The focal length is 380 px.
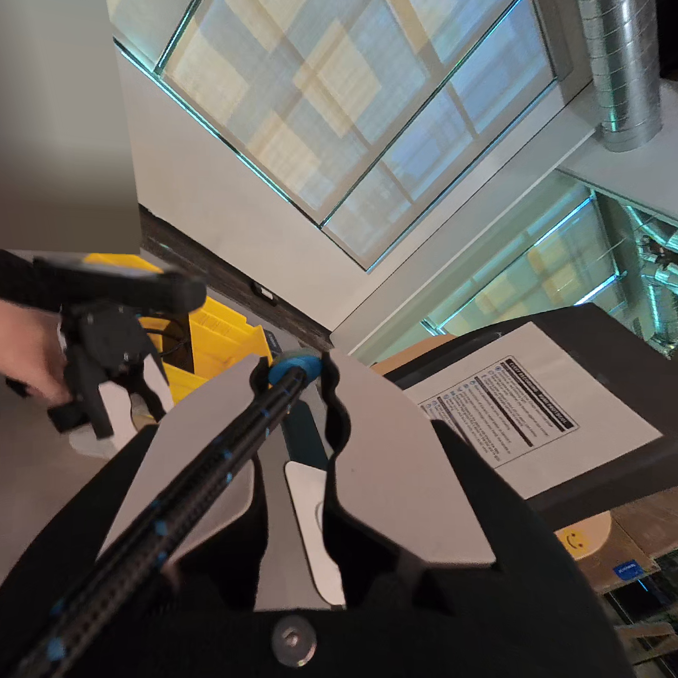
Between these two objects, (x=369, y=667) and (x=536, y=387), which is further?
(x=536, y=387)

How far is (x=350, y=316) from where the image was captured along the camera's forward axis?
159.93 inches

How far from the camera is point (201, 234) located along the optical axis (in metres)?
2.987

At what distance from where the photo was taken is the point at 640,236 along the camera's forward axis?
394.6cm

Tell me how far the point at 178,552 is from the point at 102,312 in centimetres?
27.7

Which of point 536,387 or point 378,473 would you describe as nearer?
point 378,473

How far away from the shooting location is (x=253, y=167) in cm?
286.9

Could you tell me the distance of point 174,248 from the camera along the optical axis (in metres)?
2.708

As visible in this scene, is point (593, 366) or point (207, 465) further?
point (593, 366)

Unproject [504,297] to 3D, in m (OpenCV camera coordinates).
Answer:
(1.953, -0.448, 4.876)

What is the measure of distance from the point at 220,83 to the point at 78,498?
305.2 cm

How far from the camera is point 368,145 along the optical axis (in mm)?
3164

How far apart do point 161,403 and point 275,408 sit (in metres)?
0.282

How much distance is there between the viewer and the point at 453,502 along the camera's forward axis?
0.074m

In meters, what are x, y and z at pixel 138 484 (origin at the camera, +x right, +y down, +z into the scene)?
(-0.042, 0.030, 0.071)

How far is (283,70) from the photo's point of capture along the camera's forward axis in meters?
2.639

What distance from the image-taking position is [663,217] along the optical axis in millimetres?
2864

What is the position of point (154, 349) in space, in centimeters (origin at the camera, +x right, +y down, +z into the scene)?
(-17.8, 1.2, 34.2)

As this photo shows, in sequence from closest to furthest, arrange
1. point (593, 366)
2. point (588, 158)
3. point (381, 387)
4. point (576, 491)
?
point (381, 387) < point (576, 491) < point (593, 366) < point (588, 158)

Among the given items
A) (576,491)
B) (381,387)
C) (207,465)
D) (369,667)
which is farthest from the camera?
(576,491)

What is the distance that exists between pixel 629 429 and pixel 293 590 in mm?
426

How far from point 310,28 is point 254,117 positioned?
0.596 m

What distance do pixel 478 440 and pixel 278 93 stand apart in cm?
290.1
